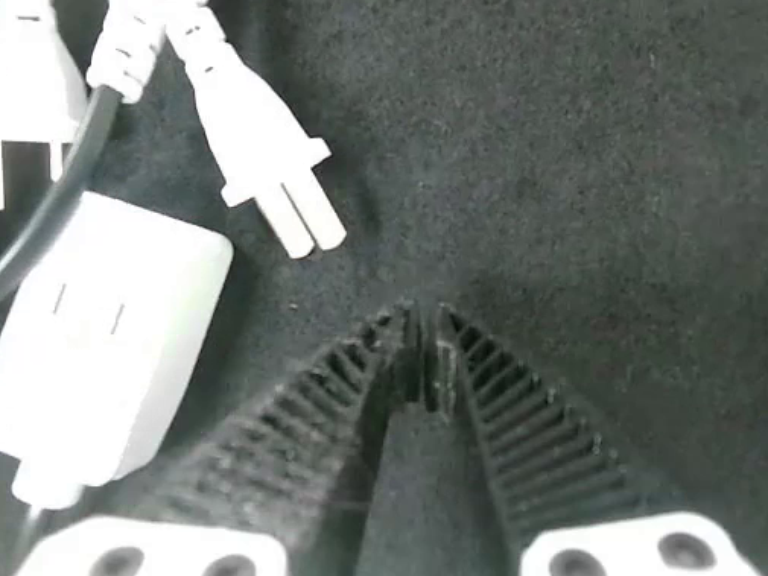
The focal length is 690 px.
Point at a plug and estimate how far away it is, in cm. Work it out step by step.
Position in the image: (108, 319)
Edges: (41, 506), (147, 212)
Apparent size = sqrt((147 - 41)^2 + (506 - 212)^2) = 313 px
Real size: about 5.5 cm
Distance = focal length * real size / apparent size = 690 * 5.5 / 313 = 12.1 cm
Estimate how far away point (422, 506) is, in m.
0.133
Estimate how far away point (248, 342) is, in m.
0.138
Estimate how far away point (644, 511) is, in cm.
8.3
